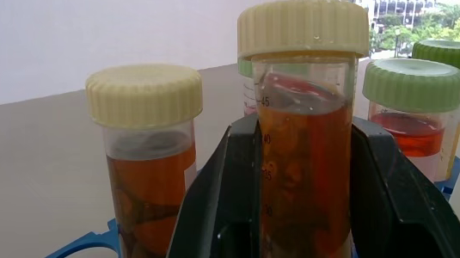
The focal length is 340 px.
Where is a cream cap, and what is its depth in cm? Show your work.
Pixel: (147, 95)
Endpoints: (87, 96), (201, 96)
Size in the image = 201 - 87 = 114 px
Physical size ≈ 4.0 cm
Distance = focal length * physical size / size in the image = 340 * 4.0 / 114 = 11.9 cm
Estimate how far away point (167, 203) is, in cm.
12.8
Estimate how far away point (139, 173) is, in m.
0.124
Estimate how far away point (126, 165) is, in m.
0.124
